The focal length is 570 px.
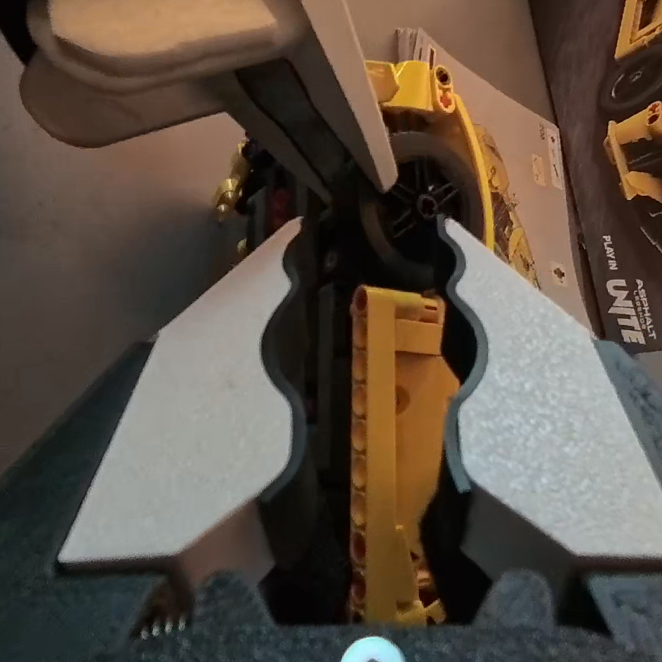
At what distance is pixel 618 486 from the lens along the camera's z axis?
0.069 m

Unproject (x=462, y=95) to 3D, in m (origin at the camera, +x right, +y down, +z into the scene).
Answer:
(0.094, -0.168, 0.380)

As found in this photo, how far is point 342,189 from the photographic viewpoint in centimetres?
14.7

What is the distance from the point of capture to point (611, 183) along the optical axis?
1.454 feet

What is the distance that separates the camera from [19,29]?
13.5 cm

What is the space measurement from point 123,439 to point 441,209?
0.343 ft

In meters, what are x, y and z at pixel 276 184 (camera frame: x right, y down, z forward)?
(-0.018, -0.051, 0.192)

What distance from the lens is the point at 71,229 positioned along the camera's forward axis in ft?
0.699

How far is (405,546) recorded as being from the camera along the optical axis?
0.415ft

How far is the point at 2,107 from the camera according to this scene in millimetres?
204

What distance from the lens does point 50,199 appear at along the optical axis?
0.690ft

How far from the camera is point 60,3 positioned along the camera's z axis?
96mm

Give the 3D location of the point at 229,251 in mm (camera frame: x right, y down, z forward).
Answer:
(-43, -36, 252)
